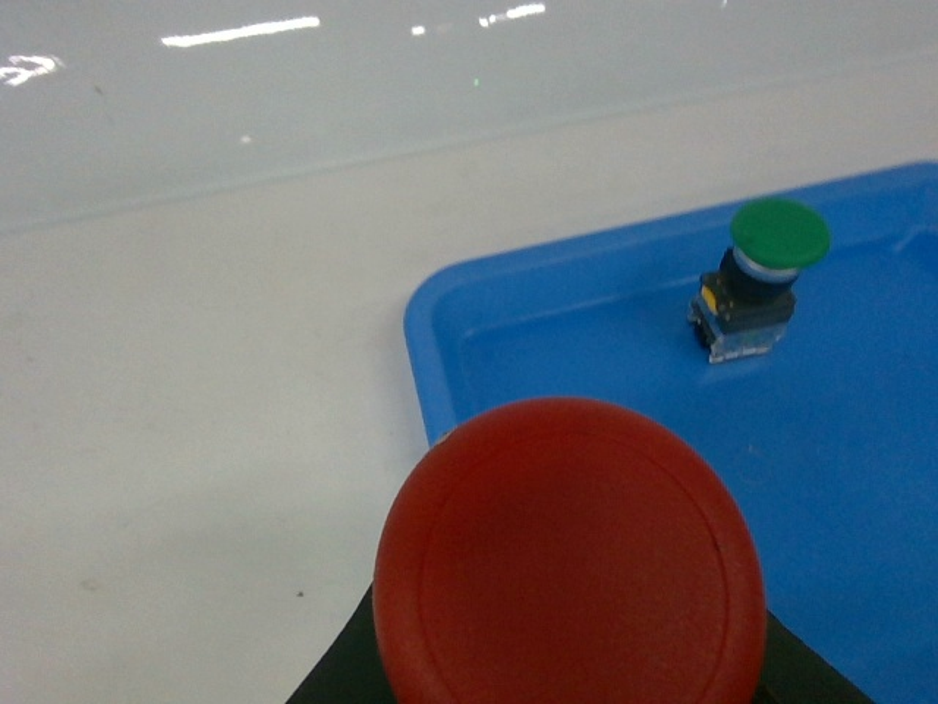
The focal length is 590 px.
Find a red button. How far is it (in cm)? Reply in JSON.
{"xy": [567, 561], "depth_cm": 6.2}
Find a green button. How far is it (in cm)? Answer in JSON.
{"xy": [780, 233], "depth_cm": 24.2}
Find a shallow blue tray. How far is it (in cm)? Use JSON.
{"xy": [818, 431], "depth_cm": 27.8}
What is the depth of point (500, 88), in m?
0.42
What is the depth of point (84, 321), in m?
0.34
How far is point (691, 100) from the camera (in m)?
0.43
